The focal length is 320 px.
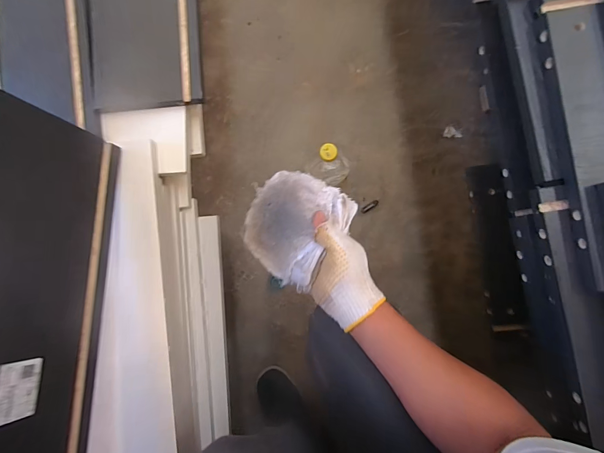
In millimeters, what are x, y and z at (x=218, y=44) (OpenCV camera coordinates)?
(-200, -436, 769)

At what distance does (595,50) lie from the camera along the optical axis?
0.355 meters

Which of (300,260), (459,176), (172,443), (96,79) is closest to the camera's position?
(300,260)

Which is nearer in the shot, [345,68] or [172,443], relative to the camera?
[172,443]

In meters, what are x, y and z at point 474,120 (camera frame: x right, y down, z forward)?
(0.389, -0.239, 0.721)

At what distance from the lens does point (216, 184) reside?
0.763 meters

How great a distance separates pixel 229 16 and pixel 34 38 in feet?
1.345

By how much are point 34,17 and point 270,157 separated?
1.532 ft

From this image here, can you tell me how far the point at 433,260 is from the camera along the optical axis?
0.723m

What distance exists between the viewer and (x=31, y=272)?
0.408m

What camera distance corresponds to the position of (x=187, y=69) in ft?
1.665

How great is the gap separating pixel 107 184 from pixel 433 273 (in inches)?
25.90

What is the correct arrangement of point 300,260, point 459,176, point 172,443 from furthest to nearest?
point 459,176 → point 172,443 → point 300,260

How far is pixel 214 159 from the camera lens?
0.769m

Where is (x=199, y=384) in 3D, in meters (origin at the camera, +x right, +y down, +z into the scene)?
(-0.184, 0.284, 0.578)

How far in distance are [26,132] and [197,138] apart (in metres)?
0.233

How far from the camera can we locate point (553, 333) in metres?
0.399

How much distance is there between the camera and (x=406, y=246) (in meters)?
0.724

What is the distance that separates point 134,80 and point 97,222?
0.263 m

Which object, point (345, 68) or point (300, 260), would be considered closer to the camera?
point (300, 260)

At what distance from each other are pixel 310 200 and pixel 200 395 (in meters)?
0.416

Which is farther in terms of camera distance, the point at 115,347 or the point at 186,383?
the point at 186,383

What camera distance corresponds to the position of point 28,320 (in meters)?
0.411
